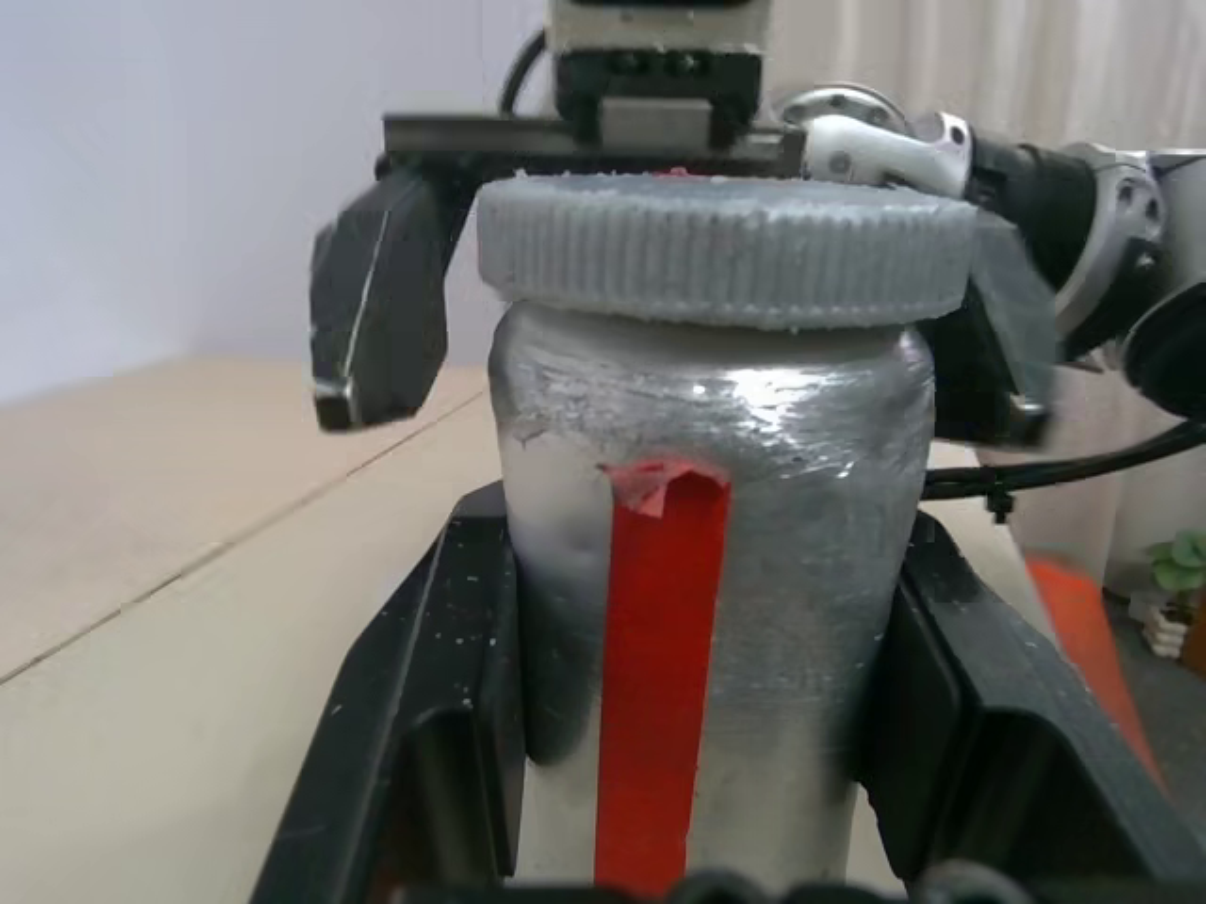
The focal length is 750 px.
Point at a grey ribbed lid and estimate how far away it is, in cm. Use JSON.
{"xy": [728, 243], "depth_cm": 5.4}
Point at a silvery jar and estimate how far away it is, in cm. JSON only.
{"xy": [756, 565], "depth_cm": 6.1}
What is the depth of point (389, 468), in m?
0.41
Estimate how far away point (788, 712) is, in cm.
6.7
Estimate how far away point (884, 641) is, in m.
0.07
